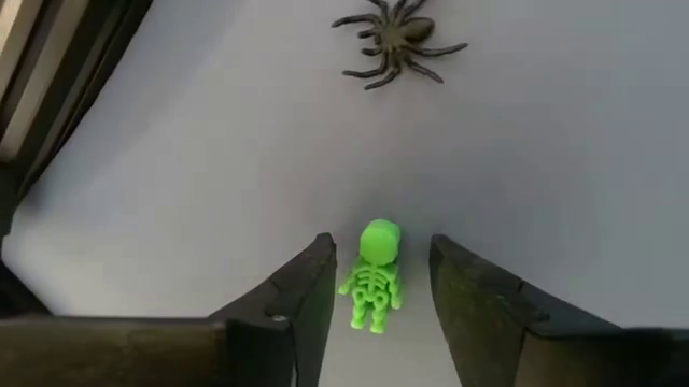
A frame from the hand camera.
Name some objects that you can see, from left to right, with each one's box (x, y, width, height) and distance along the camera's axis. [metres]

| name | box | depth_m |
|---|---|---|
| black toy spider | [332, 0, 136, 90] | 0.087 |
| green skeleton toy | [338, 219, 64, 114] | 0.100 |

